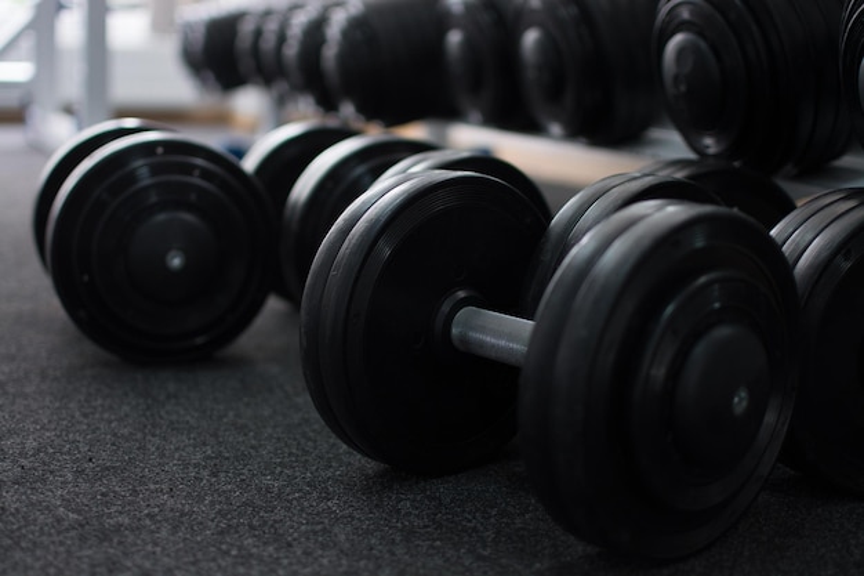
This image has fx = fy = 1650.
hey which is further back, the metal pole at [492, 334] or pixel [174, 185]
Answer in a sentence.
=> Pixel [174, 185] is further away.
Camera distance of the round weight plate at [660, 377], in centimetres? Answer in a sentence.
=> The camera is 101.5 cm from the round weight plate at [660, 377].
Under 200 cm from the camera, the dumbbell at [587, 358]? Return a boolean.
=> true
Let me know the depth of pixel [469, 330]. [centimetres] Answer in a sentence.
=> Its depth is about 116.8 cm.
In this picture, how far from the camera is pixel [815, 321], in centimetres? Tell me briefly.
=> Estimated at 114.5 cm.
